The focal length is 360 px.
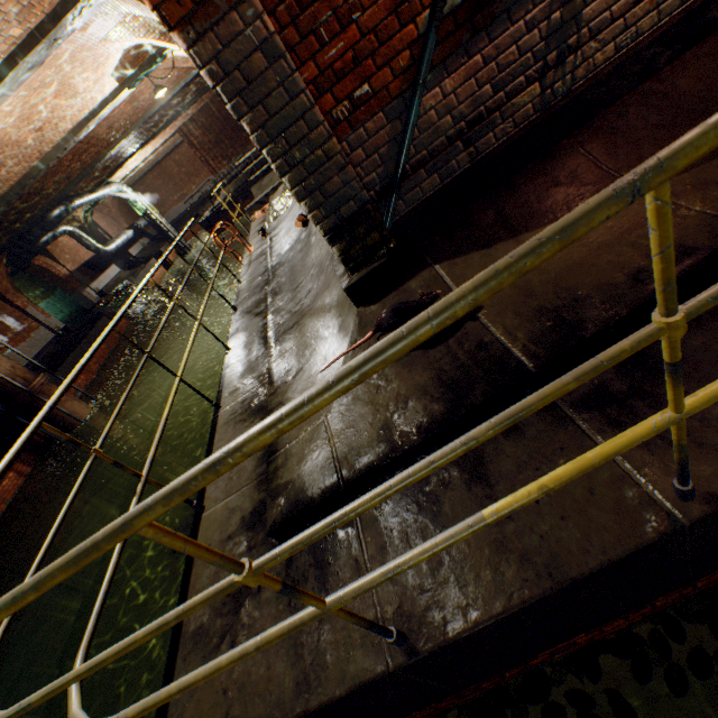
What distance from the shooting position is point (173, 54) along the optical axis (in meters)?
9.52

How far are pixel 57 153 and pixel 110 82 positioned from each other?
2.55 meters

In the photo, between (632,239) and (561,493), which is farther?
(632,239)

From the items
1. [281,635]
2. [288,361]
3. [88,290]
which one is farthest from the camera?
[88,290]

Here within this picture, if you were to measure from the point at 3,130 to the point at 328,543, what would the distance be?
11.5 metres

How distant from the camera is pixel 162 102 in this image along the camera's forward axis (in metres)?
13.6

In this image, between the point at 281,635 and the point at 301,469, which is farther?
the point at 301,469

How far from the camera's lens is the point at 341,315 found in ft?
10.2

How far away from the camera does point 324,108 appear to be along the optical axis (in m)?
2.31

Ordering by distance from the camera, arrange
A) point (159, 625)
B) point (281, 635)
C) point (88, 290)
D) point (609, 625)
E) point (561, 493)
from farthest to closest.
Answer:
point (88, 290) > point (609, 625) > point (561, 493) > point (281, 635) > point (159, 625)

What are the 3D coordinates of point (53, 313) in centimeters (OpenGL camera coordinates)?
(-1845, 274, -2167)

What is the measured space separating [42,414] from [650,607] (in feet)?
12.3

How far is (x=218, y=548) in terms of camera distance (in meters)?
2.52

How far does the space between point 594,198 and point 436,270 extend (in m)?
2.07

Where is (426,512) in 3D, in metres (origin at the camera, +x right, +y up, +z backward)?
(0.35, -0.79, -1.84)

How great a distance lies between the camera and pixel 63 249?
70.2ft

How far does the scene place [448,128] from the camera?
2520 mm

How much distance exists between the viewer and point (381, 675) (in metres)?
1.49

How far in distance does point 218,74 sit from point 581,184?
2.36 m

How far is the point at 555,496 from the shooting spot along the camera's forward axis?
157cm

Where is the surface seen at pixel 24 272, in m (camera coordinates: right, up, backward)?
(-18.45, 4.79, -19.78)

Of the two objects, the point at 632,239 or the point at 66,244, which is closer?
the point at 632,239

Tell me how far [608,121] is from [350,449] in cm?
286
